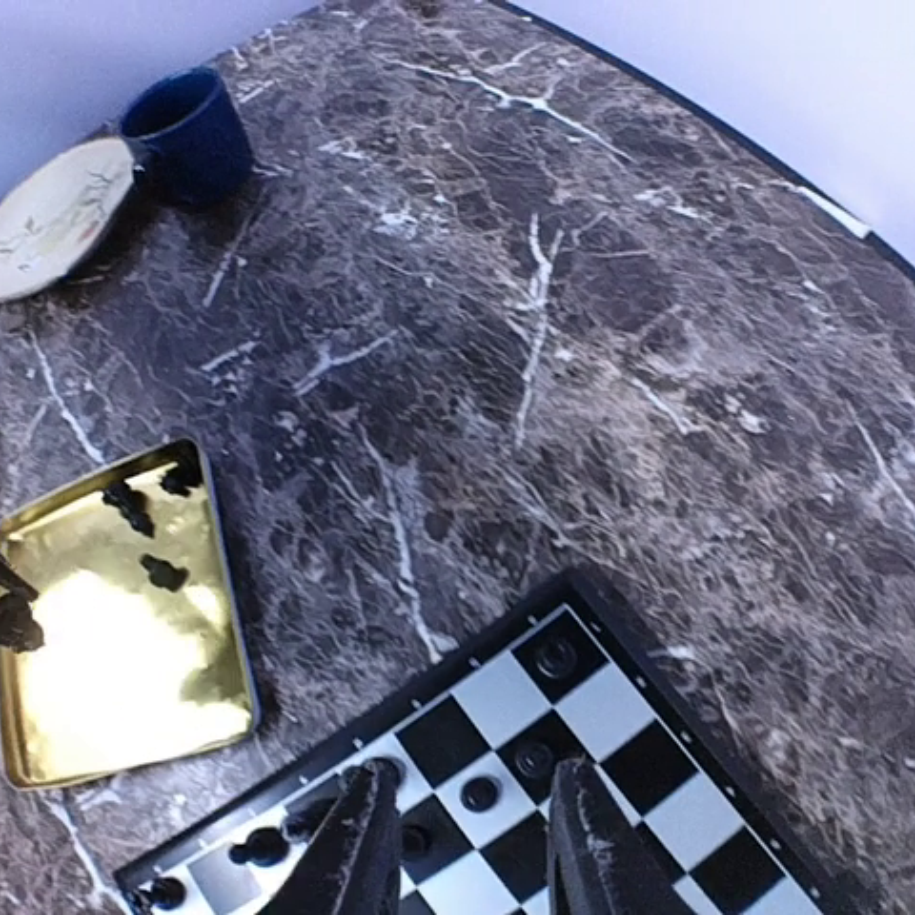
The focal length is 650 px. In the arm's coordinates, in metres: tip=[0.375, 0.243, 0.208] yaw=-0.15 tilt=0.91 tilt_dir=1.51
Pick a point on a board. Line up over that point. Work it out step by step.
Board: at (454, 729)
Going straight down, the gripper lands at: (520, 770)
Gap right in the picture ≈ -0.029 m
Gap up in the picture ≈ 0.019 m
Picture right, in the arm's axes = (cos(yaw), sin(yaw)) = (cos(-0.15), sin(-0.15)) = (0.989, -0.149)
Picture up, in the arm's axes = (-sin(yaw), cos(yaw)) = (0.149, 0.989)
Move = gap right * picture right + gap up * picture up = -0.029 * (0.989, -0.149) + 0.019 * (0.149, 0.989) = (-0.026, 0.023) m
Target = tip + move = (0.375, 0.243) + (-0.026, 0.023) = (0.349, 0.266) m
Length of the move = sqrt((-0.026)^2 + 0.023^2) = 0.035 m
Lined up before moving (within 0.02 m)? 0.035 >= 0.02, so no
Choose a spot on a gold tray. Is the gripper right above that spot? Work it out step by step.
Gold tray: at (140, 681)
Going straight down, the gripper lands at: (520, 770)
Gap right in the picture ≈ -0.202 m
Gap up in the picture ≈ 0.034 m
Picture right, in the arm's axes = (cos(yaw), sin(yaw)) = (cos(-0.15), sin(-0.15)) = (0.989, -0.149)
Picture up, in the arm's axes = (-sin(yaw), cos(yaw)) = (0.149, 0.989)
Move = gap right * picture right + gap up * picture up = -0.202 * (0.989, -0.149) + 0.034 * (0.149, 0.989) = (-0.195, 0.064) m
Target = tip + move = (0.375, 0.243) + (-0.195, 0.064) = (0.180, 0.307) m
Length of the move = sqrt((-0.195)^2 + 0.064^2) = 0.205 m
Lined up (within 0.02 m)? 0.205 >= 0.02, so no
